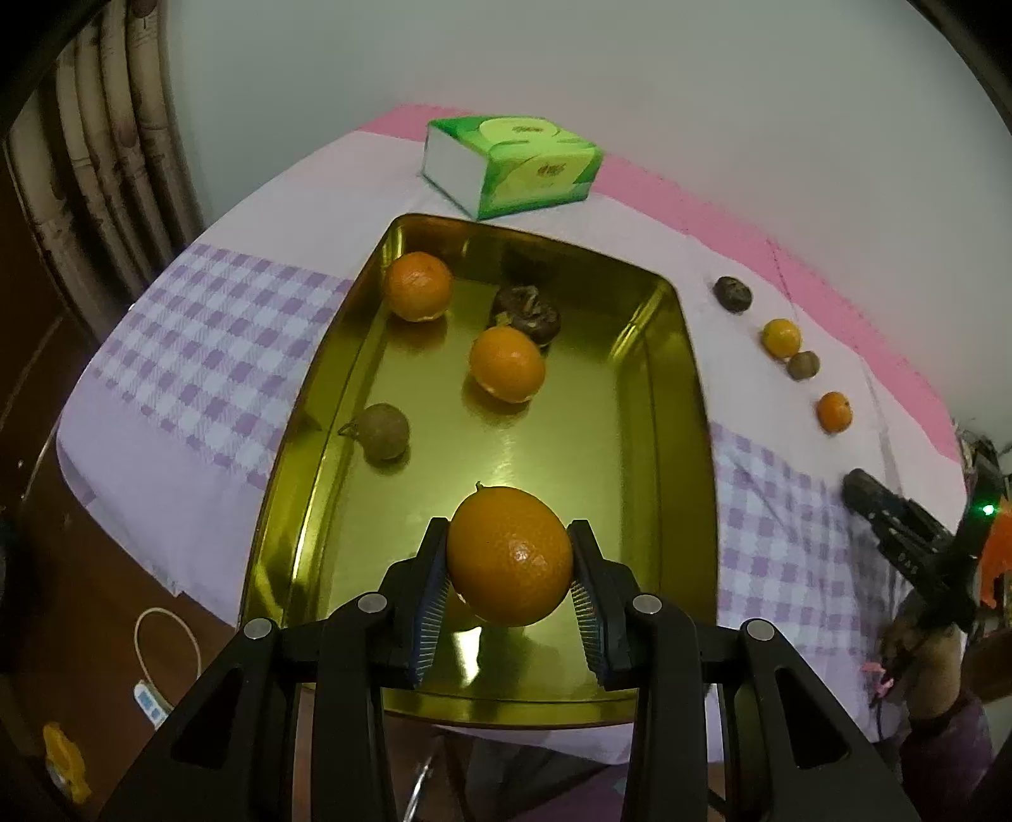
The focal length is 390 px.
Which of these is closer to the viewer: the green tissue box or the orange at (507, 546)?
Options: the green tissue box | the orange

the orange

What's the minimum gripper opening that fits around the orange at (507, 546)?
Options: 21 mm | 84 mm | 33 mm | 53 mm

33 mm

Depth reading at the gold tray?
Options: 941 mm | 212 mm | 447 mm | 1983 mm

212 mm

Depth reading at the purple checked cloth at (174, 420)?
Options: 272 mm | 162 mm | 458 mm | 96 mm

162 mm

